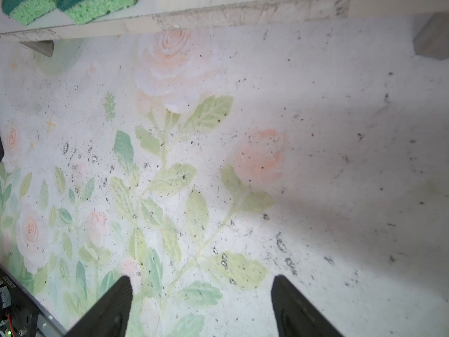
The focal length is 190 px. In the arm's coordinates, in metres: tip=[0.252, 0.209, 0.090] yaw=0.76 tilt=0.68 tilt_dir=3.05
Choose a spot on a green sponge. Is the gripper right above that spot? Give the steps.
Green sponge: pixel (24, 11)
Where the gripper would land: (242, 241)
Error right in the picture ≈ -0.199 m
Error up in the picture ≈ 0.213 m
Picture right, in the arm's axes = (cos(yaw), sin(yaw)) = (cos(0.76), sin(0.76)) = (0.725, 0.689)
Picture up, in the arm's axes = (-sin(yaw), cos(yaw)) = (-0.689, 0.725)
Move = error right · picture right + error up · picture up = -0.199 · (0.725, 0.689) + 0.213 · (-0.689, 0.725) = (-0.291, 0.017) m
New position = tip + move = (0.252, 0.209) + (-0.291, 0.017) = (-0.039, 0.226) m
Length of the move = √((-0.291)² + 0.017²) = 0.291 m
Lined up (within 0.02 m)? 0.291 ≥ 0.02, so no
